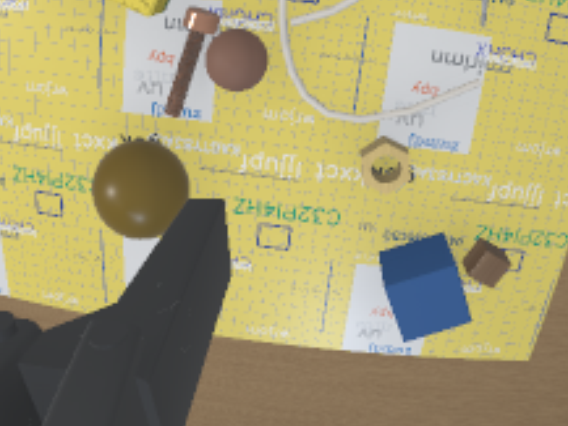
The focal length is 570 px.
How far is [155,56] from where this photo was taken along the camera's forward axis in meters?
0.37

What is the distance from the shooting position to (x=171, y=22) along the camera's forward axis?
357mm

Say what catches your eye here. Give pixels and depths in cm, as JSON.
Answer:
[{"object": "nut", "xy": [391, 176], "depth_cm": 38.3}, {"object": "bolt", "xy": [189, 56], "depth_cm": 35.0}, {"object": "ball", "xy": [236, 61], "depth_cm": 32.6}]

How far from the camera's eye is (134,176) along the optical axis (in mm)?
340

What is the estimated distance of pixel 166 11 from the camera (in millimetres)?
354
